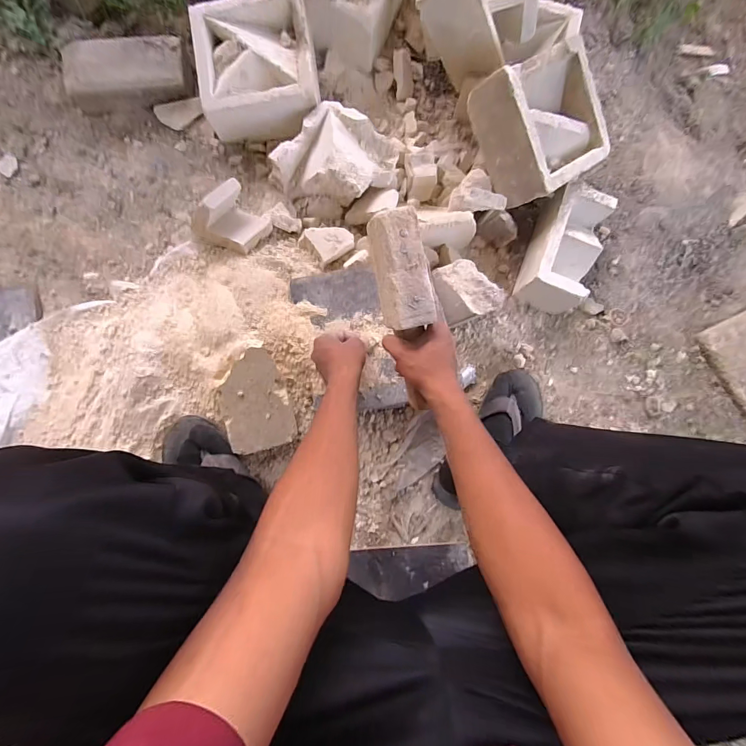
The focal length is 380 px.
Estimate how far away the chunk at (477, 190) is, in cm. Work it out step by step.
Opposite edges: (448, 199), (506, 199)
Actual size ≈ 10.4 cm
Size in pixels = 506 − 448 = 58 px
Distance = focal length × actual size ÷ size in pixels = 380 × 10.4 ÷ 58 = 68.1 cm
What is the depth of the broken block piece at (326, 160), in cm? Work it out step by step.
Opposite edges: (268, 155), (399, 155)
Actual size ≈ 24.1 cm
Size in pixels = 399 − 268 = 131 px
Distance = focal length × actual size ÷ size in pixels = 380 × 24.1 ÷ 131 = 69.9 cm
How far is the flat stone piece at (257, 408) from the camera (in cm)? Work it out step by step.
Opposite edges: (246, 350), (280, 446)
Actual size ≈ 15.5 cm
Size in pixels = √((280 − 246)² + (446 − 350)²) = 102 px
Distance = focal length × actual size ÷ size in pixels = 380 × 15.5 ÷ 102 = 57.7 cm
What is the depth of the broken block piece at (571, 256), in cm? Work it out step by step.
Opposite edges: (587, 185), (543, 312)
Actual size ≈ 24.7 cm
Size in pixels = √((587 − 543)² + (312 − 185)²) = 134 px
Distance = focal length × actual size ÷ size in pixels = 380 × 24.7 ÷ 134 = 70.0 cm
